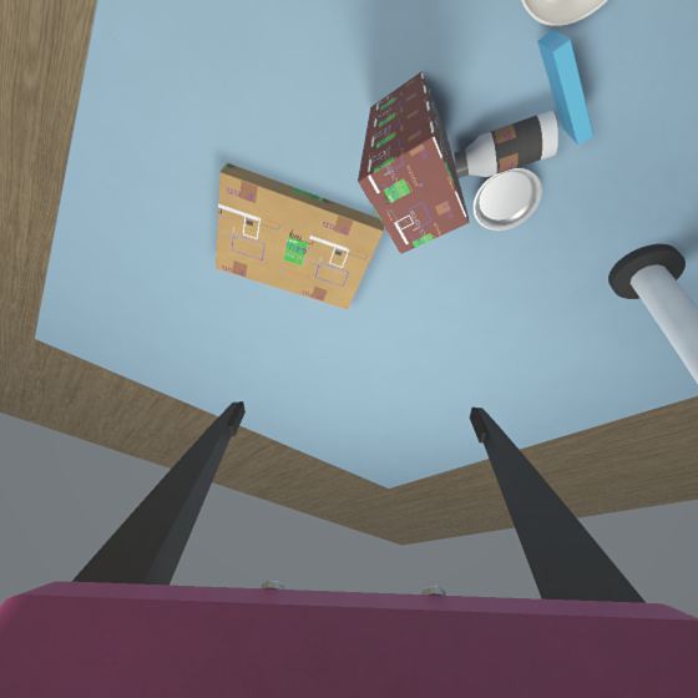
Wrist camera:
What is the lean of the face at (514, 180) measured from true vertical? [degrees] 90 deg.
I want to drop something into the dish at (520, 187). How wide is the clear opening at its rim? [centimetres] 8.0 cm.
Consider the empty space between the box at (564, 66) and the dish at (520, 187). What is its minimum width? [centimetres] 4.9 cm.
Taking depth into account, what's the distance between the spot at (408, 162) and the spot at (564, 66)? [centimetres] 20.7 cm.
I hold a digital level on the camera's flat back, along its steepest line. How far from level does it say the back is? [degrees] 49 deg.
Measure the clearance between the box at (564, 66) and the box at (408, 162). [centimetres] 10.8 cm.
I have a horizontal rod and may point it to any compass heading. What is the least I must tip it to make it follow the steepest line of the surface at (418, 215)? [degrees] 0 deg.
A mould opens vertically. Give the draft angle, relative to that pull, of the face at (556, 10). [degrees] 52 deg.
